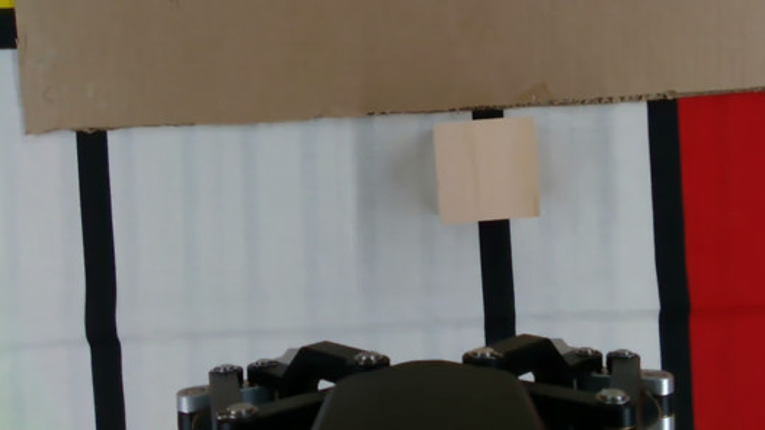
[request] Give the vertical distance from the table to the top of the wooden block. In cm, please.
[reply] 5.4
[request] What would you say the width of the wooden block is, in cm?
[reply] 5.9
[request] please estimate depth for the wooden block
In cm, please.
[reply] 39.1
